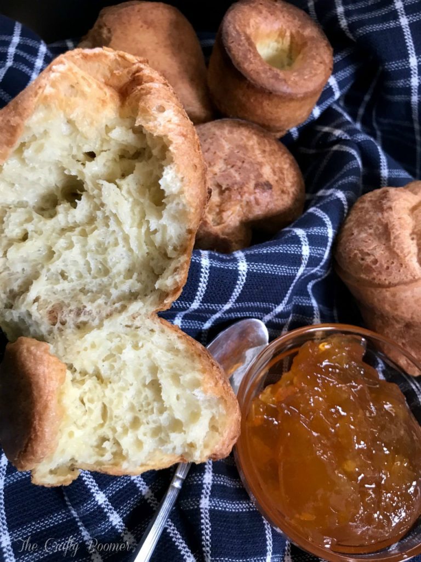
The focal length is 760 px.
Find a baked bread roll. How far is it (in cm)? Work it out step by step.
Location: (246, 184)
Opposite edges: (244, 247), (246, 122)
Span in the image = sqrt((246 - 244)^2 + (247 - 122)^2) = 125 px
Real span: about 6.0 cm
Depth = focal length * real span / span in the image = 760 * 6.0 / 125 = 36.5 cm
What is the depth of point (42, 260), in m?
0.301
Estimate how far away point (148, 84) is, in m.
0.284
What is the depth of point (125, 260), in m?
0.298
